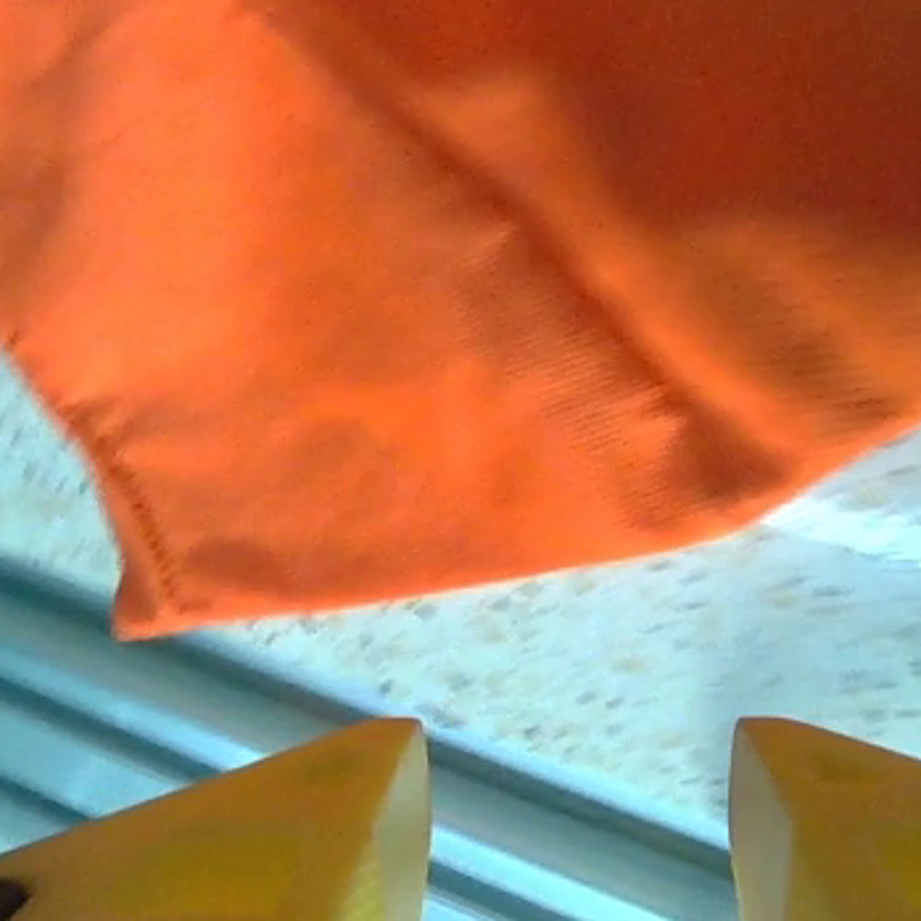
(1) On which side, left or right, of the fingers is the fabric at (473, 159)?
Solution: left
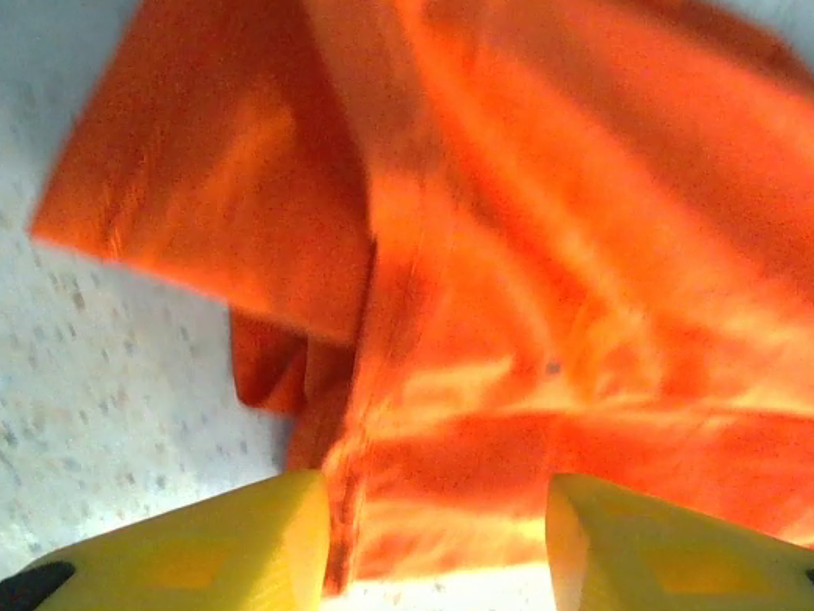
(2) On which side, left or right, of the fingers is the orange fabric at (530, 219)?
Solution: right
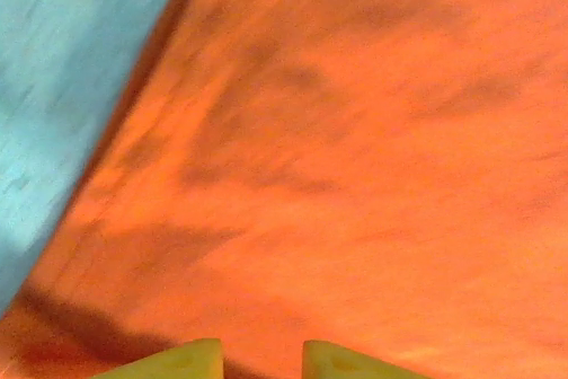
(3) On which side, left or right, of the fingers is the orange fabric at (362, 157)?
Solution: right
